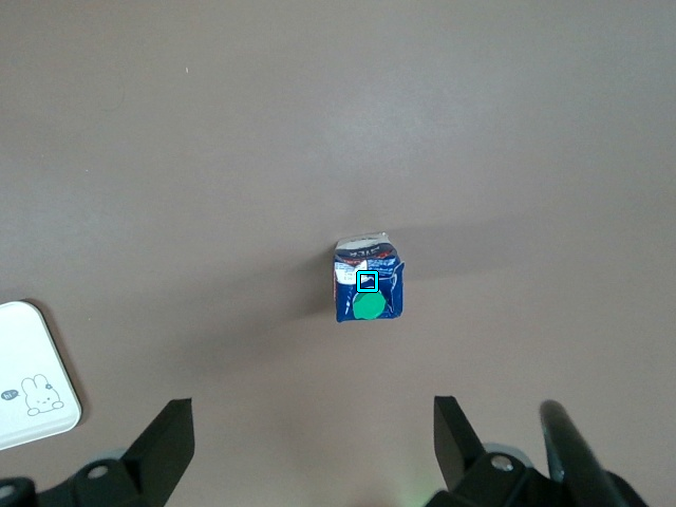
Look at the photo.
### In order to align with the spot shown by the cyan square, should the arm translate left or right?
Right.

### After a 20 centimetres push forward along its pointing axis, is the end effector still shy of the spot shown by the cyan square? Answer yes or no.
Yes.

